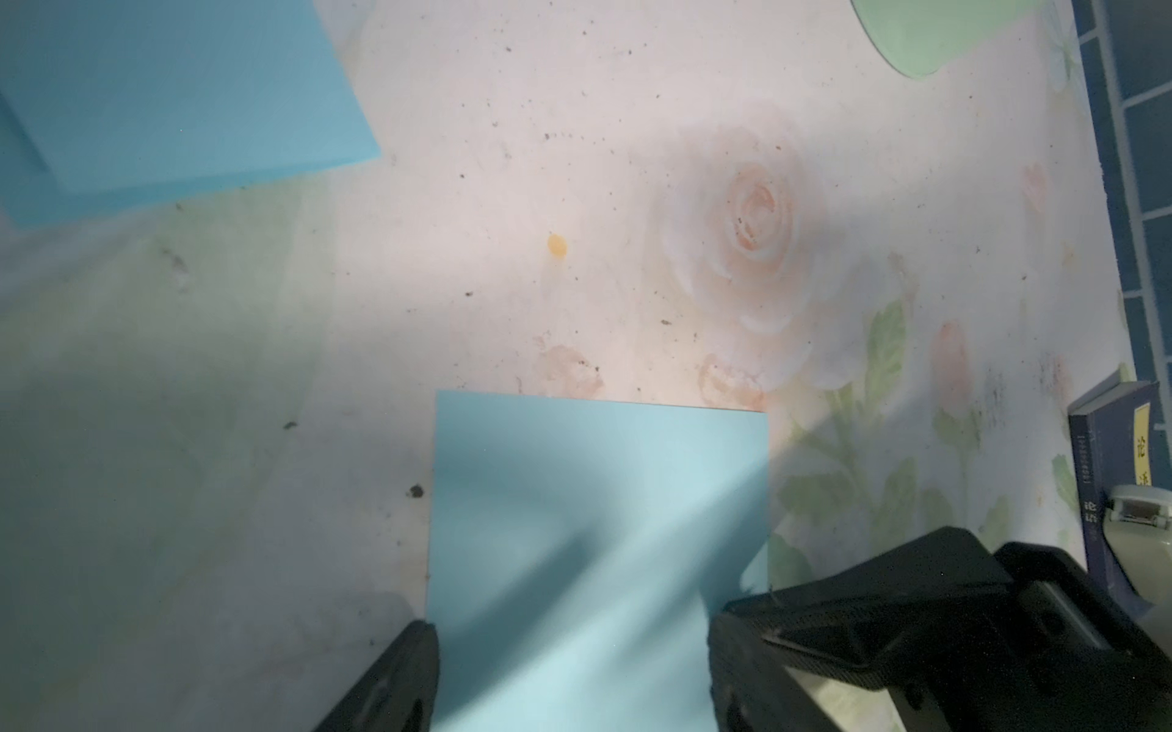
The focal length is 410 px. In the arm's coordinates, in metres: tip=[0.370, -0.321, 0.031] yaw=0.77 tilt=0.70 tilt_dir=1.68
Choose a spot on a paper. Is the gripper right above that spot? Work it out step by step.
Paper: pixel (600, 527)
Where the gripper would land: (543, 595)
Gap right in the picture: about 0.017 m
Gap up in the picture: about 0.015 m
Picture right, in the arm's axes = (cos(yaw), sin(yaw)) = (cos(0.77), sin(0.77)) = (0.718, 0.696)
Picture up, in the arm's axes = (-sin(yaw), cos(yaw)) = (-0.696, 0.718)
Move = gap right * picture right + gap up * picture up = 0.017 * (0.718, 0.696) + 0.015 * (-0.696, 0.718) = (0.002, 0.023) m
Target = tip + move = (0.370, -0.321) + (0.002, 0.023) = (0.372, -0.298) m
Distance to move = sqrt(0.002^2 + 0.023^2) = 0.023 m
Lined up (within 0.02 m)? 0.023 >= 0.02, so no
